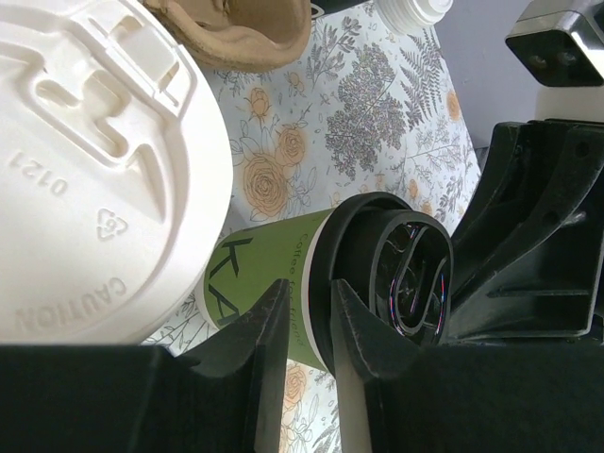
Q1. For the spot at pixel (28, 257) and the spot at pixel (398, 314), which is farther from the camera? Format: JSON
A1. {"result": "spot at pixel (398, 314)"}

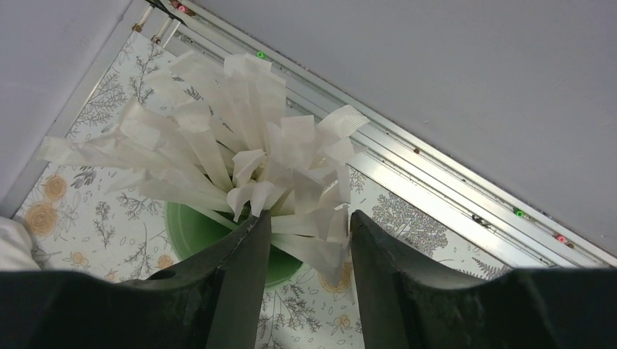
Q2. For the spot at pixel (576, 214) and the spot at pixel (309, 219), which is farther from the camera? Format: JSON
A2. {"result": "spot at pixel (576, 214)"}

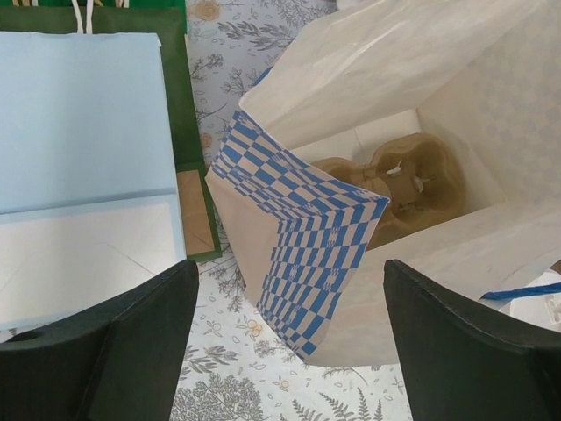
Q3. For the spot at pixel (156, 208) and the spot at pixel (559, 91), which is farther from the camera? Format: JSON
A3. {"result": "spot at pixel (156, 208)"}

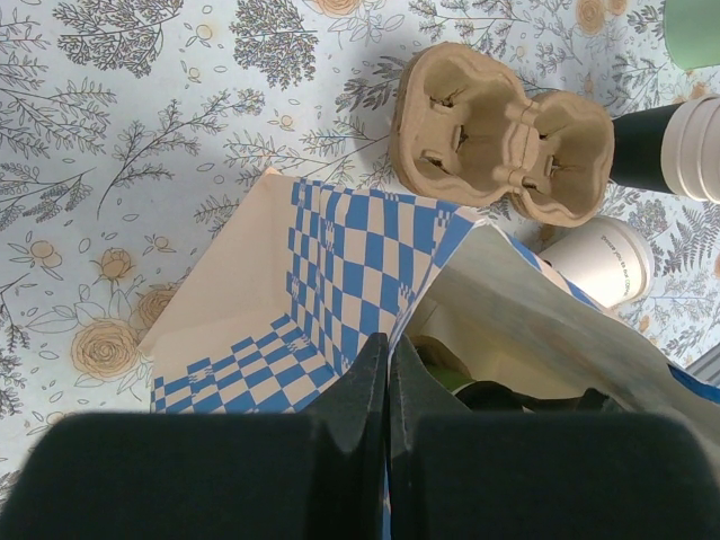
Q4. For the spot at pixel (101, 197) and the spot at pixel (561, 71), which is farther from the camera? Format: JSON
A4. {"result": "spot at pixel (561, 71)"}

